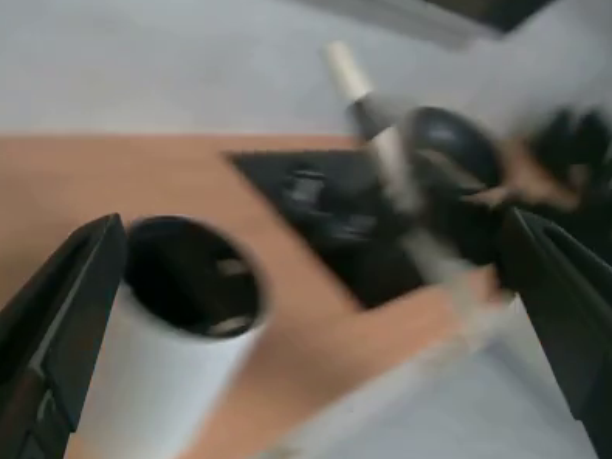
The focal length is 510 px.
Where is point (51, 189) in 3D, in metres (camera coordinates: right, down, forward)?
(-0.340, -0.053, 0.649)

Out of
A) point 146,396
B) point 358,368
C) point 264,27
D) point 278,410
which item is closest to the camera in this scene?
point 146,396

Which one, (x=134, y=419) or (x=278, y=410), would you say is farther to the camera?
(x=278, y=410)

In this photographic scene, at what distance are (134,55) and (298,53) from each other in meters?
0.32

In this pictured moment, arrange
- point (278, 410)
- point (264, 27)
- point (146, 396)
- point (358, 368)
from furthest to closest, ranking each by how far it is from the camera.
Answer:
point (264, 27), point (358, 368), point (278, 410), point (146, 396)

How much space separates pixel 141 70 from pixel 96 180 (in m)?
0.22

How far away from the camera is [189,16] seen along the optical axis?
0.80m

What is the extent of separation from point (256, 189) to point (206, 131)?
0.18 metres

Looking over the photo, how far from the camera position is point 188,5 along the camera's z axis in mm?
787

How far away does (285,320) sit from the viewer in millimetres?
716

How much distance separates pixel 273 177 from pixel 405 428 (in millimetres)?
1044

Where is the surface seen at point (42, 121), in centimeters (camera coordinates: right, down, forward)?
(-40.9, -16.7, 75.6)

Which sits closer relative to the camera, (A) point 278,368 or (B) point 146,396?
(B) point 146,396

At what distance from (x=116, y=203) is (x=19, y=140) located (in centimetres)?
16.6

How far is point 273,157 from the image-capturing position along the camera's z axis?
1060mm

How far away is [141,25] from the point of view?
0.76m

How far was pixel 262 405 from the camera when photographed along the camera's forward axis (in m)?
0.58

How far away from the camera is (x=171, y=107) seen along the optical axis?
92.9cm

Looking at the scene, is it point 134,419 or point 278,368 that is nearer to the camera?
point 134,419

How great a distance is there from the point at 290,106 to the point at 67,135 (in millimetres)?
464

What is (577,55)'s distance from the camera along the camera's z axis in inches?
68.54

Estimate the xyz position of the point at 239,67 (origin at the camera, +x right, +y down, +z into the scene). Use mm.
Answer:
(-128, -306, 954)

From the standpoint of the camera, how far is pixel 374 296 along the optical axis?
88.3 cm
